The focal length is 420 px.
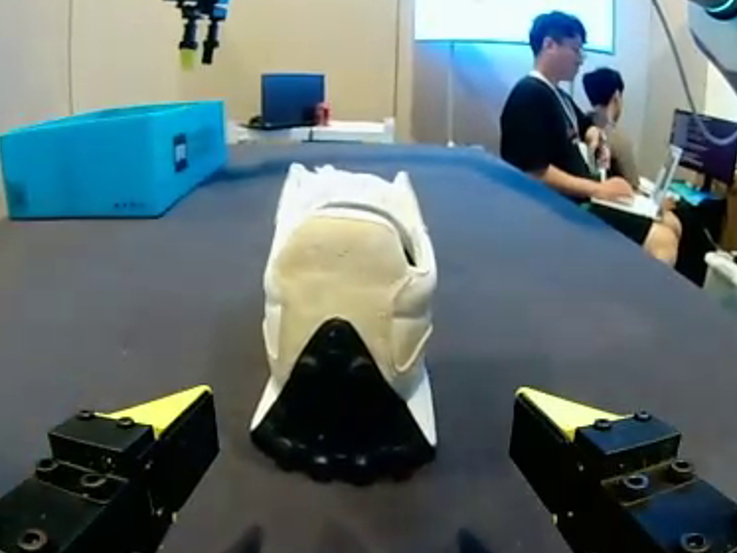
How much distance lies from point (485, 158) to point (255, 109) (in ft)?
6.386

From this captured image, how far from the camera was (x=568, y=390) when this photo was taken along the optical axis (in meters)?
0.241

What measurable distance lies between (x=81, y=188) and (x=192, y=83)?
2391 millimetres

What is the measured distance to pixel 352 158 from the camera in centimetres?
91.4

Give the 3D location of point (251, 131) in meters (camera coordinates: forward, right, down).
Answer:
(1.824, -0.550, -0.674)

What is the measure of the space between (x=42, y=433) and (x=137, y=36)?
2.837 metres

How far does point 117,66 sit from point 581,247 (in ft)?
9.213

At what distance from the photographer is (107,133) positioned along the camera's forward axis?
0.448 meters

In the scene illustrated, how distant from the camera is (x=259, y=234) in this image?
1.546 ft

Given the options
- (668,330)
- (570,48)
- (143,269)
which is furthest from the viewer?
(570,48)

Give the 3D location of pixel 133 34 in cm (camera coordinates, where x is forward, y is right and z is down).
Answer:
(205.6, -154.0, -152.9)

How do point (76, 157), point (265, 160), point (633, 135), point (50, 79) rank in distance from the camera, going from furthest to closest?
point (633, 135)
point (50, 79)
point (265, 160)
point (76, 157)

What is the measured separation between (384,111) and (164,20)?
163.2cm

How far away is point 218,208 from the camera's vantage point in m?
0.554

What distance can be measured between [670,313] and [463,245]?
0.782ft

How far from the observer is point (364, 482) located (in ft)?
0.603

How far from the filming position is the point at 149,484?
2.81 inches

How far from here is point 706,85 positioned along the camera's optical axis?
6.290 ft

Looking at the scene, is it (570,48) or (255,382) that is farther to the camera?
(570,48)

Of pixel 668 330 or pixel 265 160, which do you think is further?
pixel 265 160

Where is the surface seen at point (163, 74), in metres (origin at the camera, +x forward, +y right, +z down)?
(2.332, -1.398, -1.336)

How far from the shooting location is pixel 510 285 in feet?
1.227

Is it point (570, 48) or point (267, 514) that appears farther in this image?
point (570, 48)
